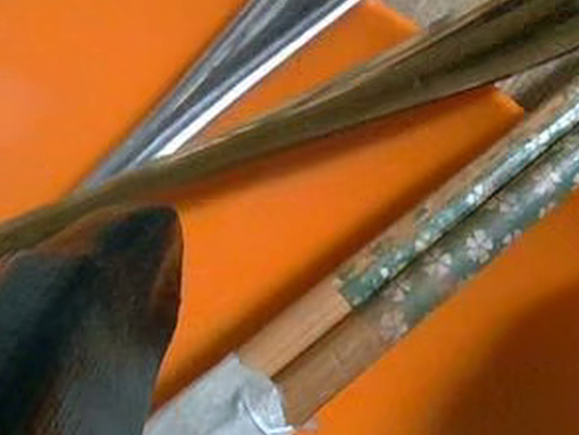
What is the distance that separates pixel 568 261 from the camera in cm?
11.3

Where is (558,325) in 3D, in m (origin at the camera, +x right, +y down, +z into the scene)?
(0.038, 0.015, 0.110)

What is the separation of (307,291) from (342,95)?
34 millimetres

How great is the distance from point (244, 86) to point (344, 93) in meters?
0.020

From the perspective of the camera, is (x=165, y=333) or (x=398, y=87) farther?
(x=398, y=87)

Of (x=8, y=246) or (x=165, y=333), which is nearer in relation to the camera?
(x=165, y=333)

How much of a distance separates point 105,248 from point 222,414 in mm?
33

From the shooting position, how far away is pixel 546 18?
0.417 feet

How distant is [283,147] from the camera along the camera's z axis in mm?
133

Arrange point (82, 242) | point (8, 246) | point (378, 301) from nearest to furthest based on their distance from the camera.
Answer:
point (82, 242)
point (378, 301)
point (8, 246)

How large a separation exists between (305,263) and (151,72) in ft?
0.174

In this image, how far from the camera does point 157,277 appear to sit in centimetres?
9.6

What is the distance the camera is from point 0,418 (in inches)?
2.52

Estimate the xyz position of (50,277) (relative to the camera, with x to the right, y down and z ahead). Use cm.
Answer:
(-2.2, 0.6, 7.8)

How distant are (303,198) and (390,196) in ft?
0.050

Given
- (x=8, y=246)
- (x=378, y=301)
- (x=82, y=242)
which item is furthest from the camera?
(x=8, y=246)

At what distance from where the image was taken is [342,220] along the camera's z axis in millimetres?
127

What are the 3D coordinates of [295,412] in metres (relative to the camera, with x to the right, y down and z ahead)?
(0.001, 0.026, 0.108)

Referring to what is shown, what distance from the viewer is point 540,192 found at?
112mm

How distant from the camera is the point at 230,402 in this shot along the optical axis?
0.110 m

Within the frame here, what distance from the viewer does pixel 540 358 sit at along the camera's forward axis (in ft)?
0.361

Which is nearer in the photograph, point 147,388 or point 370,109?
point 147,388
